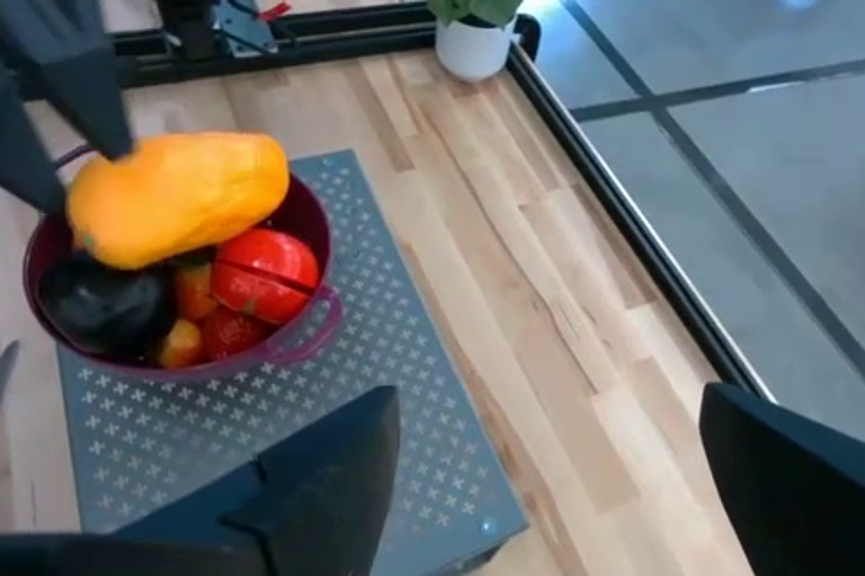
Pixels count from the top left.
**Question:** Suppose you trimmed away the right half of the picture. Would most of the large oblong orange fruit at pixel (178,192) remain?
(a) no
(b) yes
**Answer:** b

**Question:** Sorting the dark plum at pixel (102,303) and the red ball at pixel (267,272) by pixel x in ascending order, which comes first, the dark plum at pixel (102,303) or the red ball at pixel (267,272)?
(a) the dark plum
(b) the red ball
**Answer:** a

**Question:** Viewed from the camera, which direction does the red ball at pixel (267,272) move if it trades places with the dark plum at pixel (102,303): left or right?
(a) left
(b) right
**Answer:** a

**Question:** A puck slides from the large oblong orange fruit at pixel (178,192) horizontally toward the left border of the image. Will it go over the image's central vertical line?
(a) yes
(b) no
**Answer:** b

